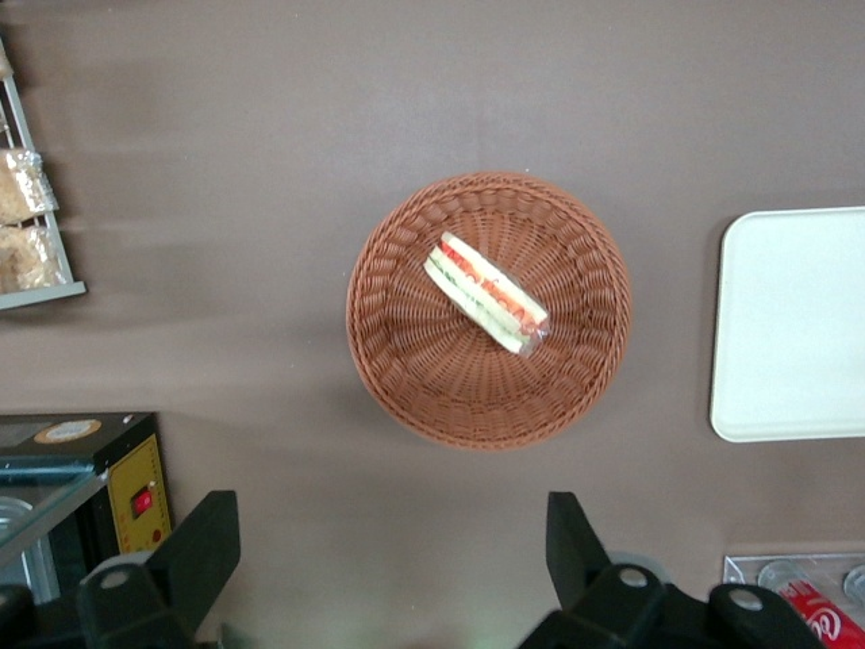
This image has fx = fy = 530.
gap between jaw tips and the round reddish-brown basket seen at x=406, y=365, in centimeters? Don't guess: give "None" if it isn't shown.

43.6 cm.

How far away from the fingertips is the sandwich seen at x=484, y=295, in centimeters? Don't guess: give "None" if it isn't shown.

35.0 cm.

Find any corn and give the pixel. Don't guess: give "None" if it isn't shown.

None

